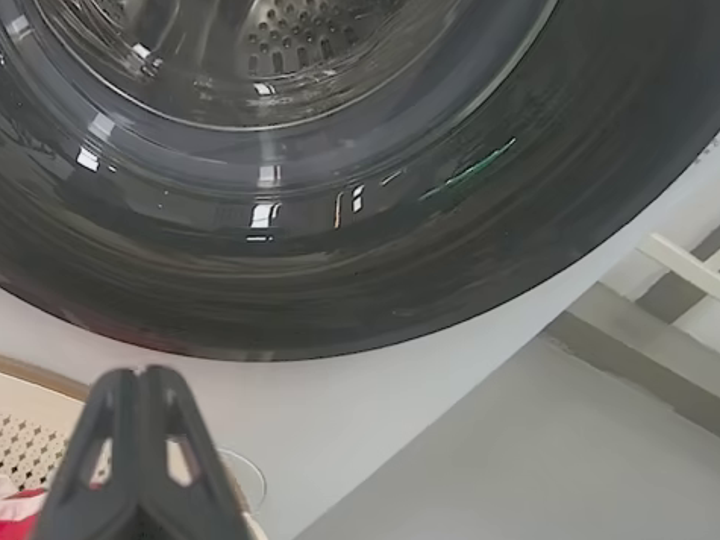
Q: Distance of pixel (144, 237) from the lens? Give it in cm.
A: 42.2 cm
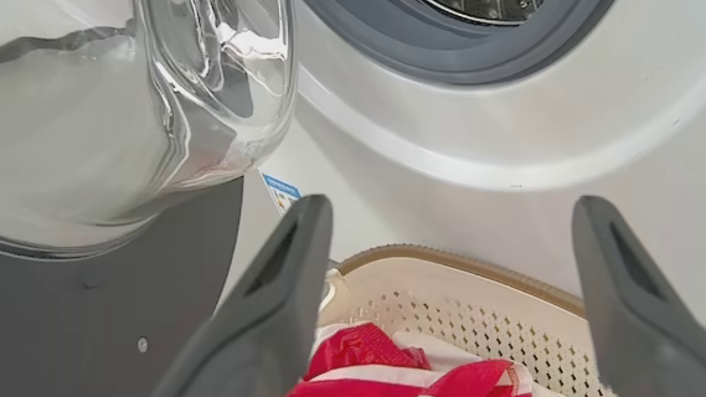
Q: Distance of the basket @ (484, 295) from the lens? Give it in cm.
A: 52.7 cm
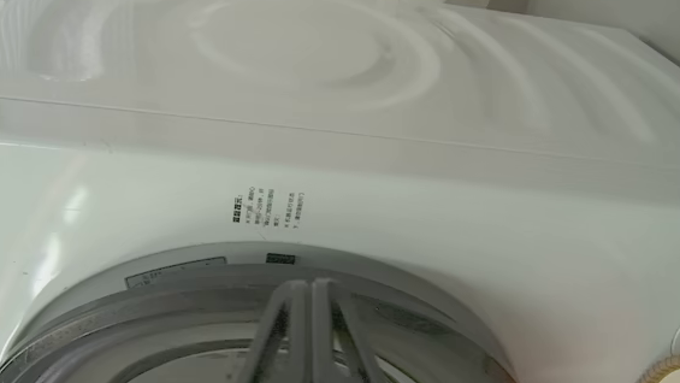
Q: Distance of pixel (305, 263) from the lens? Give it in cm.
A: 41.8 cm
